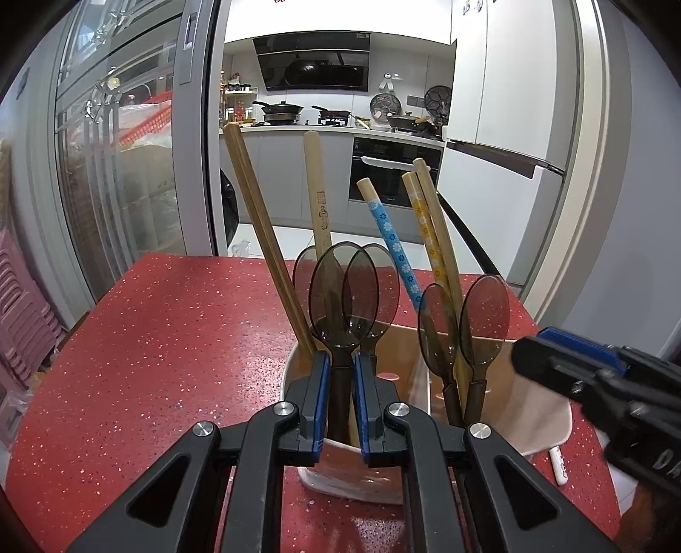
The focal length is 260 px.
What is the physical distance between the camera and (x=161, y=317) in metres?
0.305

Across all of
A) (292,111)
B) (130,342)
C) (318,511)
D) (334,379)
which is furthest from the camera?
(292,111)

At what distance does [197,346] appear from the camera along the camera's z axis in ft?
0.902

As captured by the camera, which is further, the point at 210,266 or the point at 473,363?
the point at 210,266

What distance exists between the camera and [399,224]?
1.818m

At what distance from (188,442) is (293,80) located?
244.8 cm

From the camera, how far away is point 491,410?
162 millimetres

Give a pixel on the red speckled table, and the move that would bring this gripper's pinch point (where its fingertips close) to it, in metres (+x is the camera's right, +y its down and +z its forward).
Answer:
[170, 340], offset (-0.217, 0.028, 0.144)

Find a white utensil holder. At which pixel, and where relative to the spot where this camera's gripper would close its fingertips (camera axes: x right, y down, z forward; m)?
(294, 366), offset (-0.024, 0.002, -0.009)

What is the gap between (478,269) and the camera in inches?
25.75

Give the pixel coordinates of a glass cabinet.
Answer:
(119, 179)

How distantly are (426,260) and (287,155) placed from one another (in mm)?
1191

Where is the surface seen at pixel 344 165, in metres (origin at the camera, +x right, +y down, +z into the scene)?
(0.008, -0.845, 1.631)

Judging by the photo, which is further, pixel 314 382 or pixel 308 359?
pixel 308 359

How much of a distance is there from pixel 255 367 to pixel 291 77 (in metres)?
2.354

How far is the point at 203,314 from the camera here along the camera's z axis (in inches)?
12.63

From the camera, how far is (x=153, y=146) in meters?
0.428

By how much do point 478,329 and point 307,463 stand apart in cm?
10.5

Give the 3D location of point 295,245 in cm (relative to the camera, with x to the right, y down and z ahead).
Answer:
(-32.6, -30.7, 172.4)

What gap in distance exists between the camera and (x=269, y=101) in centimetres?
178.8
